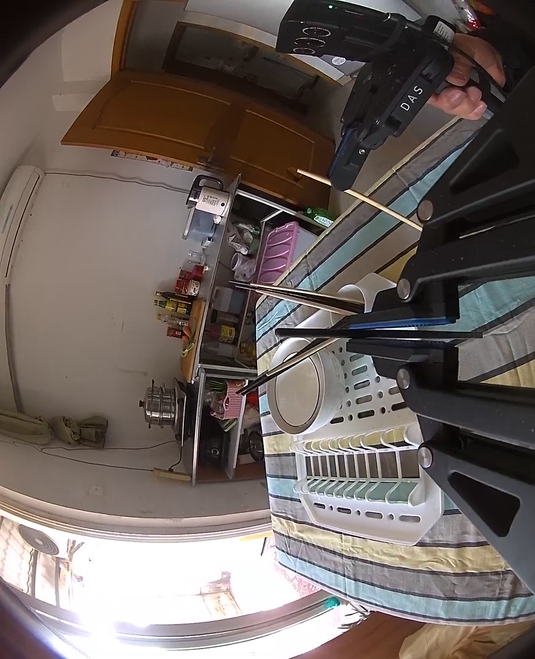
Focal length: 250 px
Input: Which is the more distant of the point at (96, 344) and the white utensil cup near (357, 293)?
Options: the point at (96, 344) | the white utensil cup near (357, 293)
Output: the point at (96, 344)
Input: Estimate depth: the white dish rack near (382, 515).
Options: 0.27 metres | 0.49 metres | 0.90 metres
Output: 0.27 metres
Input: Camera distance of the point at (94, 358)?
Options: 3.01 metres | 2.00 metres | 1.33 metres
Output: 1.33 metres
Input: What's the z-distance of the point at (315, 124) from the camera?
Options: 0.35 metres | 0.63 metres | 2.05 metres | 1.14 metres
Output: 2.05 metres
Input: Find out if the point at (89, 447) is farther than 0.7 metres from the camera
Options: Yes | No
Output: Yes
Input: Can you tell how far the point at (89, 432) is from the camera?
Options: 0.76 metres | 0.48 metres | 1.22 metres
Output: 1.22 metres
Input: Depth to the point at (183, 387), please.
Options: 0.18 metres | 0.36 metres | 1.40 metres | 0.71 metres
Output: 1.40 metres
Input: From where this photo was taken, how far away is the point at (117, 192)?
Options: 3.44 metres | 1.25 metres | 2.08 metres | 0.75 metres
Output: 1.25 metres
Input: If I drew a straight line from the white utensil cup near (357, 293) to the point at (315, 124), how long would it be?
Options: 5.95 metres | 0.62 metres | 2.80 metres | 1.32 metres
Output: 2.80 metres
